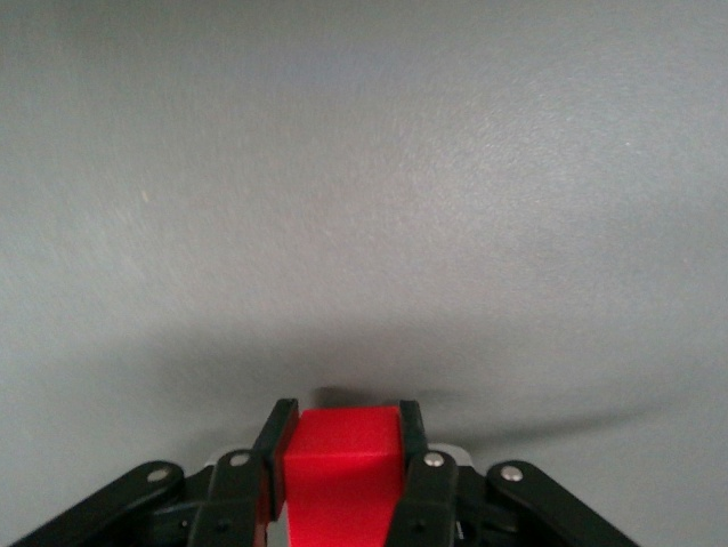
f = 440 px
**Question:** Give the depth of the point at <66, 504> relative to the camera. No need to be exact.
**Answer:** 170 mm.

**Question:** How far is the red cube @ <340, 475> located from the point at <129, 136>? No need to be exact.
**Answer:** 139 mm.

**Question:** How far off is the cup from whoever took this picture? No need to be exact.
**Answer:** No cup visible.

